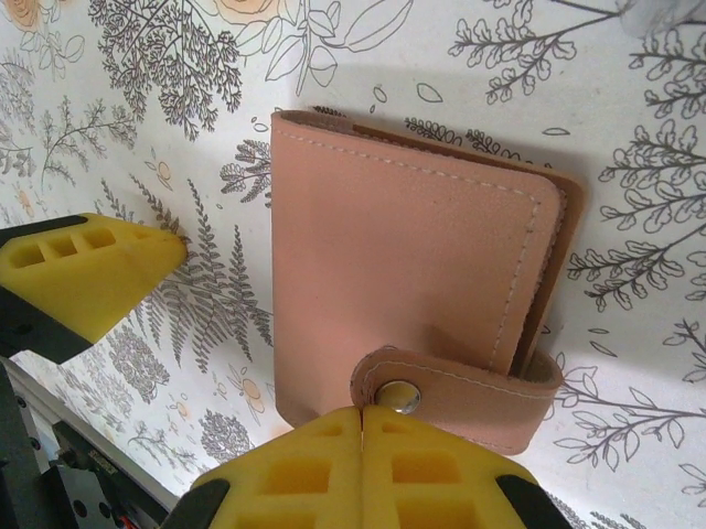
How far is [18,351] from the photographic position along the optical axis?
0.167m

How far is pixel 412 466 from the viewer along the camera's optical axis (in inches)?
2.81

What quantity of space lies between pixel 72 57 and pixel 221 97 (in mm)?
97

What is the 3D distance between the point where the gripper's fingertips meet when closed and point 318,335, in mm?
32

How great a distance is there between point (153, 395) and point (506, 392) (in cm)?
24.5

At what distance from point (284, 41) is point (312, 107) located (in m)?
0.019

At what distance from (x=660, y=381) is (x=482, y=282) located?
0.046 metres

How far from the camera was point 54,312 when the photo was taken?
163 millimetres

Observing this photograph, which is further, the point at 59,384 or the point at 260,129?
the point at 59,384

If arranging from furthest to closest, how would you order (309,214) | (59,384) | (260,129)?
1. (59,384)
2. (260,129)
3. (309,214)

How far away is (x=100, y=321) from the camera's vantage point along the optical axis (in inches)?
7.12

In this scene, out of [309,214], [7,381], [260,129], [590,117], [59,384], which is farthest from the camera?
[59,384]

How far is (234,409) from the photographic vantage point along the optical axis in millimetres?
209

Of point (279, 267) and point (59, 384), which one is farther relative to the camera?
point (59, 384)

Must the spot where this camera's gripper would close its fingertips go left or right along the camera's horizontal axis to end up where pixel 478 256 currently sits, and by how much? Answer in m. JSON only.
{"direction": "right", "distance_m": 0.022}

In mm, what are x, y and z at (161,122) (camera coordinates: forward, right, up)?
(162, -74, 54)

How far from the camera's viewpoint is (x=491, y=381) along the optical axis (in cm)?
8.3

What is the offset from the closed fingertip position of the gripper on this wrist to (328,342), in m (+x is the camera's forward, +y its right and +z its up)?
(0.024, -0.009, 0.014)

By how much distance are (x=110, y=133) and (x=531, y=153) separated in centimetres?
17.6

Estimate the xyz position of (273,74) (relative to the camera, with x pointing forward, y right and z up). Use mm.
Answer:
(123, -24, 54)

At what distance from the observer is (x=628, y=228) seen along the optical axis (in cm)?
8.4

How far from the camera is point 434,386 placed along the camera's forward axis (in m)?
0.088

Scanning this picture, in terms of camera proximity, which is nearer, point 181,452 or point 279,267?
point 279,267

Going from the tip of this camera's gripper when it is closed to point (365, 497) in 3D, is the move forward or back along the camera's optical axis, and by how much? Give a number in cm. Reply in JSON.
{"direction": "back", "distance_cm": 3.4}

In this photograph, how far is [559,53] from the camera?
3.19 inches

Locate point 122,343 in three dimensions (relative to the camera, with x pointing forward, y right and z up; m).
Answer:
(0.265, -0.145, -0.049)
